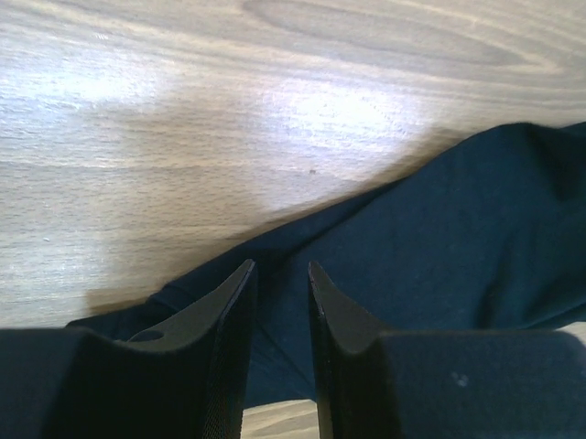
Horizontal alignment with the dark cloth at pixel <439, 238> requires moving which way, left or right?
From what I can see, right.
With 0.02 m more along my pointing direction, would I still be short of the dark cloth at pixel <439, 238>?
Yes
